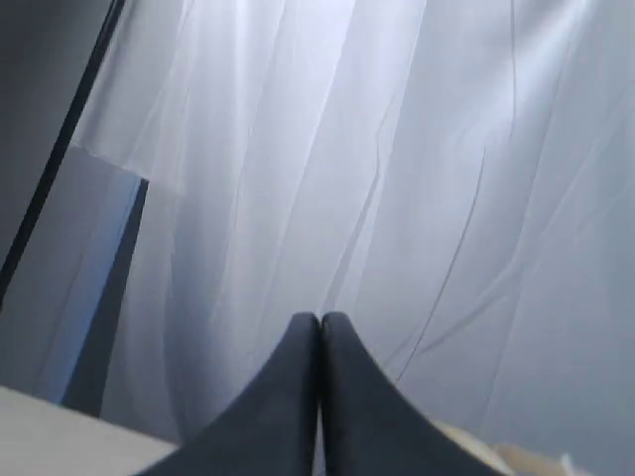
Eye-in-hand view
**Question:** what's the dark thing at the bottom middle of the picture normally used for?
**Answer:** it looks like a gripper, which is used for grasping and picking things up.

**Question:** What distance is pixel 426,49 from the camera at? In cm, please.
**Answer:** From where the picture was taken, pixel 426,49 is about 83.0 centimeters away.

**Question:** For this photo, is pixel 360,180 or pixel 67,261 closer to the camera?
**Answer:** Between pixel 360,180 and pixel 67,261, the lens is nearest to pixel 360,180.

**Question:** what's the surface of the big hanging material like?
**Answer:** it has long creases and soft folds running down it.

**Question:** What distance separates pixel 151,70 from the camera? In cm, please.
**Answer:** Seen from the camera, pixel 151,70 lies at a depth of 87.5 centimeters.

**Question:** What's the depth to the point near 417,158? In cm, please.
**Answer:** The camera's distance to the point near 417,158 comes out to 83.1 centimeters.

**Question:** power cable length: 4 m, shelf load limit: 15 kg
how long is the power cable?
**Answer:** 4 m

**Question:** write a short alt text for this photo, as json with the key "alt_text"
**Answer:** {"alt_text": "a dark gripper in front of pale, translucent hanging sheeting"}

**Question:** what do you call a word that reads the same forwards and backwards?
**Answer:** a palindrome

